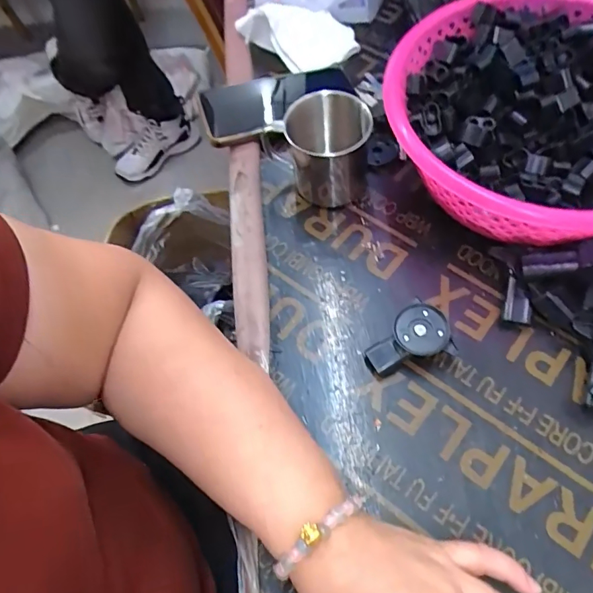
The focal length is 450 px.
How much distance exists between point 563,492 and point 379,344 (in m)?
0.169

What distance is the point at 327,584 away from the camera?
24.4 centimetres

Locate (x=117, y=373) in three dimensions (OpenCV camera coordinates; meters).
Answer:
(-0.120, 0.054, 0.315)

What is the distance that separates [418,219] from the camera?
0.425 meters

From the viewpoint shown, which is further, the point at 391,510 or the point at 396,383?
the point at 396,383

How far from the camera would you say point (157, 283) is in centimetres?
35.0

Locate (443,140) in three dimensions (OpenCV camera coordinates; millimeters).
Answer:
(126, -130, 387)

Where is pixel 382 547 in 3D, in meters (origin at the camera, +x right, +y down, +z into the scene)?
(0.052, 0.150, 0.258)

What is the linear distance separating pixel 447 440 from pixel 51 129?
159.0 cm

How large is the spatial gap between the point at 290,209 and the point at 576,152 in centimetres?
26.2

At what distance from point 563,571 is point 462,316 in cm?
19.6

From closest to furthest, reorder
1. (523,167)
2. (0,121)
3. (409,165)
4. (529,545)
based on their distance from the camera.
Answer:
(529,545), (523,167), (409,165), (0,121)

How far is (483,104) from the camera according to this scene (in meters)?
0.401

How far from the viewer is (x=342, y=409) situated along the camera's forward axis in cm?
35.0

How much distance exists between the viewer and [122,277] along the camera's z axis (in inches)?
13.22

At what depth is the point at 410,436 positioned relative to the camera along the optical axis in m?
0.335

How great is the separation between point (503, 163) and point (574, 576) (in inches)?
12.62

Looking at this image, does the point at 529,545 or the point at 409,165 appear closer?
the point at 529,545

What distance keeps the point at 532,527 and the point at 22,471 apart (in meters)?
0.315

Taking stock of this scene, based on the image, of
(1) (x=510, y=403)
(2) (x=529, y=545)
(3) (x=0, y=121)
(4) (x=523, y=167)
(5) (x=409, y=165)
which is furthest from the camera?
(3) (x=0, y=121)

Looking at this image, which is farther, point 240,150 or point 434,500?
point 240,150

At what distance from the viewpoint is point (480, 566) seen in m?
0.261

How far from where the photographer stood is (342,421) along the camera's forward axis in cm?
34.5
